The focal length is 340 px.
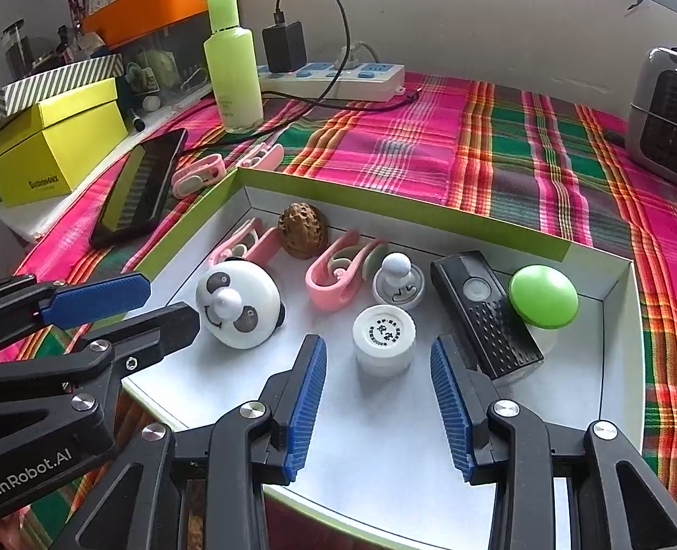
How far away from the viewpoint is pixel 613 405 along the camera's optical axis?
102 millimetres

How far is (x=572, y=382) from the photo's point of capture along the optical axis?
0.124 m

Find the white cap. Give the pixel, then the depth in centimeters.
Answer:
(383, 340), 13.5 centimeters

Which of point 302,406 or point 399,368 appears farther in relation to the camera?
point 399,368

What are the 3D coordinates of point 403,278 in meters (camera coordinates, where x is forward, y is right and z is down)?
(0.152, 0.029, 0.002)

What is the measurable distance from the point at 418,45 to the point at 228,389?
52.1 cm

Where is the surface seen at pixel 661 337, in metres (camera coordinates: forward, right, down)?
(0.123, 0.180, 0.039)

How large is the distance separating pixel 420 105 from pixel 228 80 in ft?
0.663

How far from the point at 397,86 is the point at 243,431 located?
382 millimetres

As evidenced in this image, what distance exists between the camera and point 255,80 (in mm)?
296

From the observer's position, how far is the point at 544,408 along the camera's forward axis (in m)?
0.121

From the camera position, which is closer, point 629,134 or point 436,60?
point 629,134

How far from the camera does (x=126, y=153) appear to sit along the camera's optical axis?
1.149ft

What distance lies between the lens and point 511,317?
12.9 centimetres

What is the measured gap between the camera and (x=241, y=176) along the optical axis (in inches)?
8.30

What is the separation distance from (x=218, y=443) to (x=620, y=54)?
600 mm

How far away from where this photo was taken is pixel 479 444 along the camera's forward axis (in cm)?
6.8

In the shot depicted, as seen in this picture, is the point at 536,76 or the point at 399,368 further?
the point at 536,76
